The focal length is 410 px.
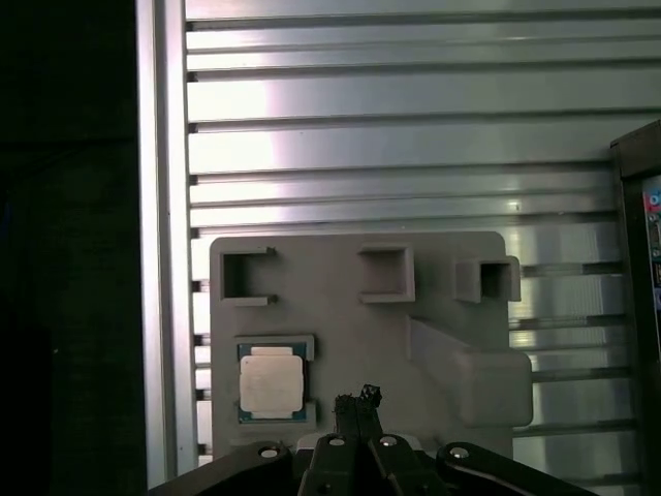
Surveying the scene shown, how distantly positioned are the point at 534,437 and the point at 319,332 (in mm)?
180

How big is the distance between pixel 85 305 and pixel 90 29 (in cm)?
78.6

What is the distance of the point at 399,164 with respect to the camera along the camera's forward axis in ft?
1.017

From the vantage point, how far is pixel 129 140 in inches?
45.06

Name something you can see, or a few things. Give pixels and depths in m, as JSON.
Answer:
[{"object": "cpu", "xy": [271, 381], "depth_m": 0.280}]

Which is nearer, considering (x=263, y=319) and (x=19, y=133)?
(x=263, y=319)

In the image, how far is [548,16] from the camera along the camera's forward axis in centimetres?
31.5

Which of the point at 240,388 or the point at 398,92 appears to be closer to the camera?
the point at 240,388

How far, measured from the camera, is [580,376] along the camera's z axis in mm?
307

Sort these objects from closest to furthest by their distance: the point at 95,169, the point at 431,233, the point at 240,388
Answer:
the point at 240,388
the point at 431,233
the point at 95,169

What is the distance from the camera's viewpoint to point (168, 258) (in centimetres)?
30.6

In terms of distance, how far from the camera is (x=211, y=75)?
31.2 cm

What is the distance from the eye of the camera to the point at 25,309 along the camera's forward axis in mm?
1126

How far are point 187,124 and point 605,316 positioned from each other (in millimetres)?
350

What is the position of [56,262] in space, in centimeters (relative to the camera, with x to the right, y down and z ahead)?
(-76.3, 2.6, 113.3)

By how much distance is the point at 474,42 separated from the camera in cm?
31.4

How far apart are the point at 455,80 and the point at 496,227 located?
4.63 inches

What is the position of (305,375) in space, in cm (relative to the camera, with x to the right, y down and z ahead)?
(-1.7, 8.5, 28.6)
